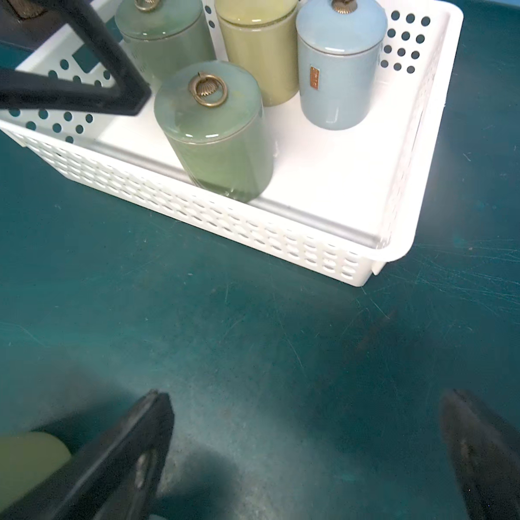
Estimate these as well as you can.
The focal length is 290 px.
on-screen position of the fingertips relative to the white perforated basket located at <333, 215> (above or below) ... below
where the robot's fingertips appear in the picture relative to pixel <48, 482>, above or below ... above
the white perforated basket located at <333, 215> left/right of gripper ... right
